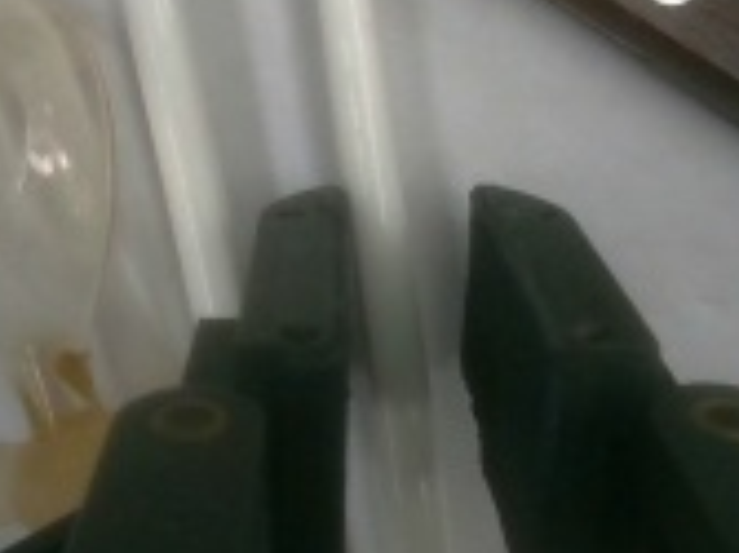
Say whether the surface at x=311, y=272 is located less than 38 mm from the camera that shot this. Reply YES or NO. NO
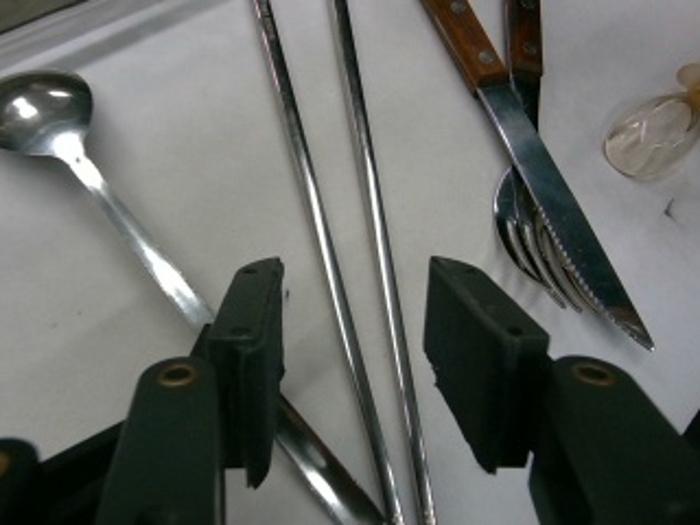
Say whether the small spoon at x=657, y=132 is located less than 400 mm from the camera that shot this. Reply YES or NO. YES
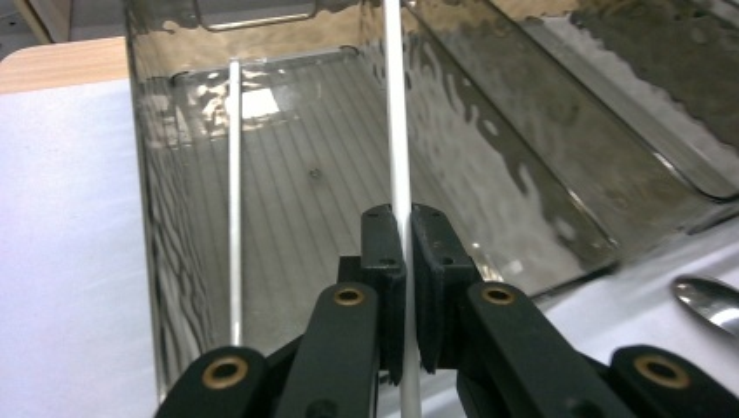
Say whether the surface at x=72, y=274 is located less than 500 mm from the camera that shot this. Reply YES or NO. YES
